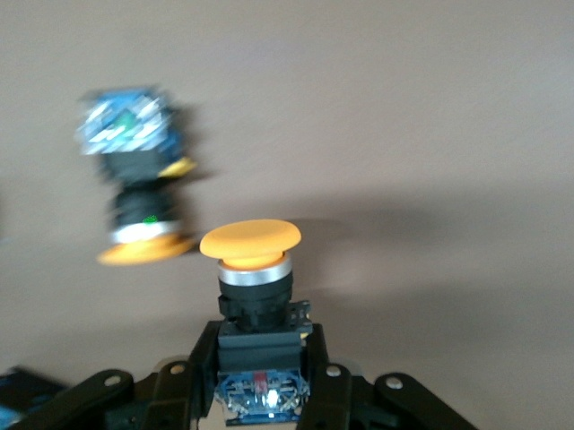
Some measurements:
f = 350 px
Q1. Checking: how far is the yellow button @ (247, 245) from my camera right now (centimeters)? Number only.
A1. 13.0

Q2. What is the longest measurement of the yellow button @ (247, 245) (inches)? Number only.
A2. 1.5

